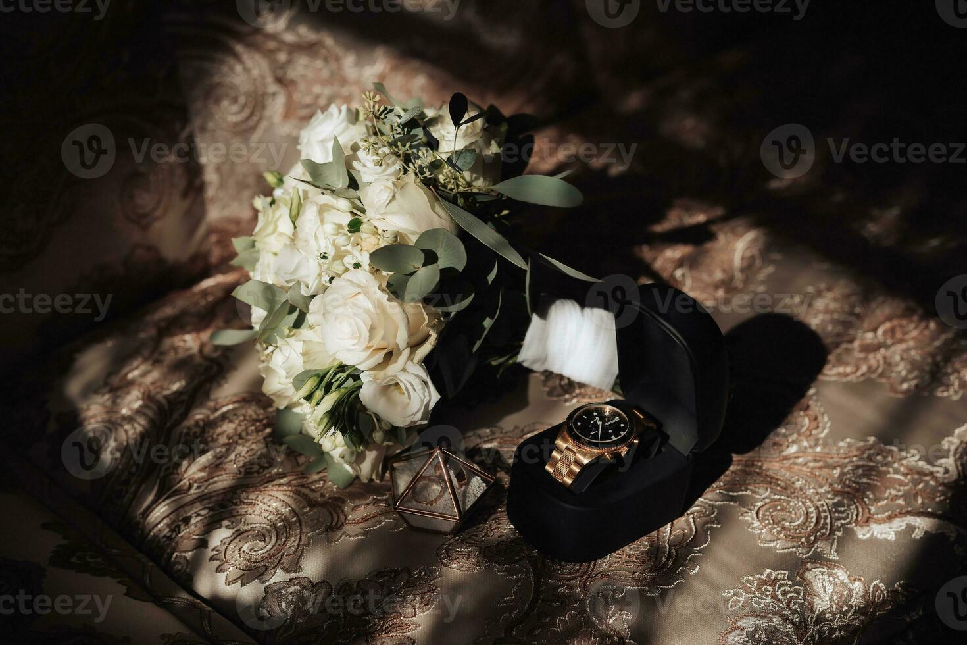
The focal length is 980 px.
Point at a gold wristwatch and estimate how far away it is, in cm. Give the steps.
Location: (595, 438)
Edge pixels: (545, 467), (641, 412)
Span in the image = sqrt((641 - 545)^2 + (467 - 412)^2) = 111 px
Real span: about 6.3 cm
Depth = focal length * real span / span in the image = 980 * 6.3 / 111 = 55.6 cm
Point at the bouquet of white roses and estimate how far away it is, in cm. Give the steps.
Location: (387, 273)
Edge pixels: (308, 470), (459, 96)
Span in the image = sqrt((459 - 308)^2 + (470 - 96)^2) = 403 px
Real span: about 23.7 cm
Depth = focal length * real span / span in the image = 980 * 23.7 / 403 = 57.6 cm
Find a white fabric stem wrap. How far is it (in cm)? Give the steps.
Location: (572, 343)
Edge pixels: (527, 328), (617, 359)
Span in the image = sqrt((617 - 527)^2 + (359 - 328)^2) = 95 px
Real span: about 6.4 cm
Depth = focal length * real span / span in the image = 980 * 6.4 / 95 = 66.0 cm
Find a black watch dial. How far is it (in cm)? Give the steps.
Location: (600, 426)
Edge pixels: (571, 422), (631, 428)
Span in the image = sqrt((631 - 571)^2 + (428 - 422)^2) = 60 px
Real span: about 3.4 cm
Depth = focal length * real span / span in the image = 980 * 3.4 / 60 = 55.5 cm
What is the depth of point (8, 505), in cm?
61.1
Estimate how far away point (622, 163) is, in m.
0.838
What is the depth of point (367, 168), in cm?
56.3
